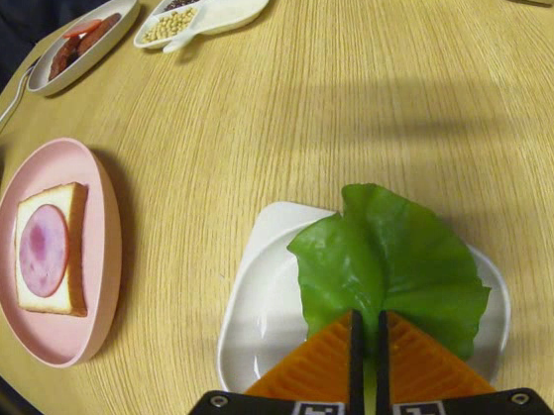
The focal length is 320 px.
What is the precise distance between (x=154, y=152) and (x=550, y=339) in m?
0.307

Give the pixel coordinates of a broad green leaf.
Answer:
[390, 262]

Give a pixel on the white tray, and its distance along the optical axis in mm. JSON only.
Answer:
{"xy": [264, 292], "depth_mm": 177}

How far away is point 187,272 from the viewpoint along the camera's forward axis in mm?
200

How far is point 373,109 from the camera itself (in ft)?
0.652

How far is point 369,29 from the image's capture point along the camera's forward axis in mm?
226

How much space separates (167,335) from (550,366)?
0.232 m

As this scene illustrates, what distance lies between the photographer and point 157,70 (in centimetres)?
28.5

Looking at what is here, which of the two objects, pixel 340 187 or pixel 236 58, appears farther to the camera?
pixel 236 58

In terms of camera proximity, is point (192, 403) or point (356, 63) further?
point (356, 63)

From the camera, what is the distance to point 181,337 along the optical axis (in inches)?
7.36

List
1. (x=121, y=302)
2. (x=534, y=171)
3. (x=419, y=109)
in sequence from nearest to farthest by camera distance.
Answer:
1. (x=534, y=171)
2. (x=419, y=109)
3. (x=121, y=302)

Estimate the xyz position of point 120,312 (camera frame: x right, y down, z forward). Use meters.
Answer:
(-0.120, 0.086, 0.206)

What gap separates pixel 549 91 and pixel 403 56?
11.8 centimetres

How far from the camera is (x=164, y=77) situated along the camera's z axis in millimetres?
277

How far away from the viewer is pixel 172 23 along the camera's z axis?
0.296 metres

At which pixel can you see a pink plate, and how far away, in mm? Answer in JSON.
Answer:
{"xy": [97, 253], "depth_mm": 189}

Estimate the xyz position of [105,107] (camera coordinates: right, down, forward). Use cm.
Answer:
(-18.9, -11.0, 29.3)

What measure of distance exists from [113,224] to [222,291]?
88 millimetres

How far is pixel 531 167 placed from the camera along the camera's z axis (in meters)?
0.153
